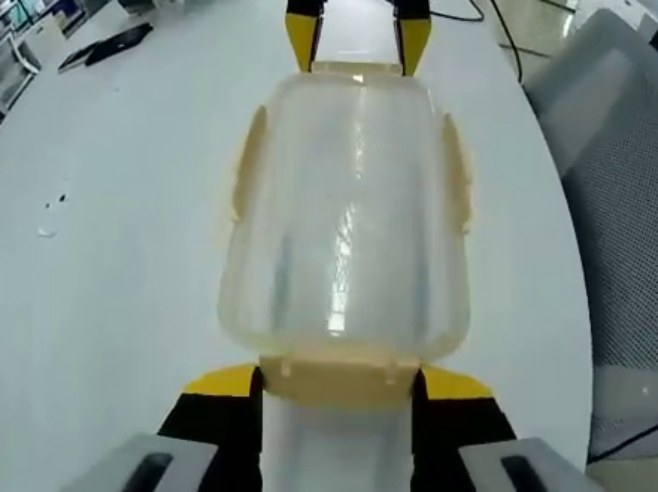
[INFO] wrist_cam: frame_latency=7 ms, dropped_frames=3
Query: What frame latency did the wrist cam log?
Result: The wrist cam logged a frame latency of 7 ms.
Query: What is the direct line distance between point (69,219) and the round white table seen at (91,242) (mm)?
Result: It comes to 66 mm.
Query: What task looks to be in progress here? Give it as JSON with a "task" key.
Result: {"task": "gripping a translucent plastic container by its end clips"}
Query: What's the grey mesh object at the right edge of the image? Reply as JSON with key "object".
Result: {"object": "chair"}
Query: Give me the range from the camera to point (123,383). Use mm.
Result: It's about 209 mm away.
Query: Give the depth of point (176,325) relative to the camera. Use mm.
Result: Point (176,325) sits about 227 mm away.
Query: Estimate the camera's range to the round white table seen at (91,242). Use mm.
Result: The round white table seen at (91,242) sits about 266 mm away.
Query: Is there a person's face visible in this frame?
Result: No, none visible.
